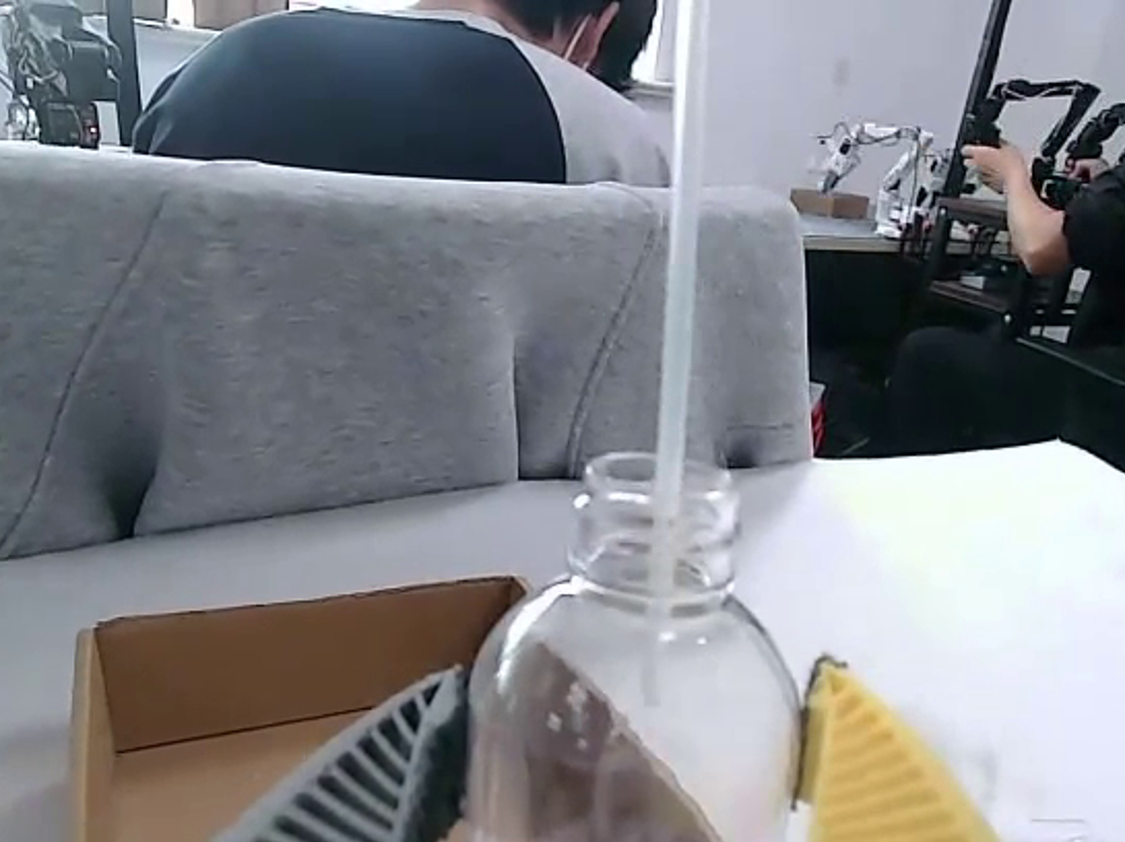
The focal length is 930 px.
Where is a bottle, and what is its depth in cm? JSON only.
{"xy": [636, 706], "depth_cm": 10.8}
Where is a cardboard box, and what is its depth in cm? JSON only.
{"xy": [201, 706], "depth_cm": 35.2}
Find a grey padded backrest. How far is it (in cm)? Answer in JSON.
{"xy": [159, 345], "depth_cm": 42.2}
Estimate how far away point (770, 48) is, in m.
2.824
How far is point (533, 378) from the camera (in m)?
0.555
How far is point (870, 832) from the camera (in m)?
0.098
